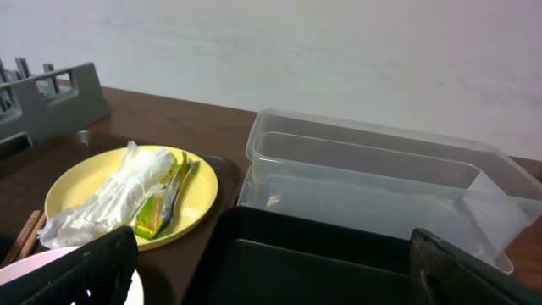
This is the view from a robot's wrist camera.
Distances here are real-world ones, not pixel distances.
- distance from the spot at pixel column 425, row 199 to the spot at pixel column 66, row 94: 21 in
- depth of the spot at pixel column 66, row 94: 17 in
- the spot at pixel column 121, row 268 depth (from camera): 3 in
